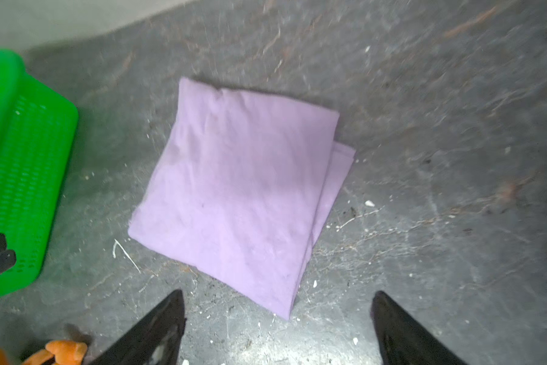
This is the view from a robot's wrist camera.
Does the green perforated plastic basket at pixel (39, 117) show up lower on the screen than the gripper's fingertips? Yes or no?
no
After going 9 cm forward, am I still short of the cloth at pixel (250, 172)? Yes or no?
yes
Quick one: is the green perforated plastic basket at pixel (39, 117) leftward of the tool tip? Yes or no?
yes
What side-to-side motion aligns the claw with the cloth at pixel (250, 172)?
left 3.3 cm
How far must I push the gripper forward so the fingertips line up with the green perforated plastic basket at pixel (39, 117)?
around 26.4 cm
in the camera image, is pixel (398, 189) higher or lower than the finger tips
higher
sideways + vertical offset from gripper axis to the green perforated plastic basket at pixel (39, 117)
left 36.3 cm / up 3.2 cm
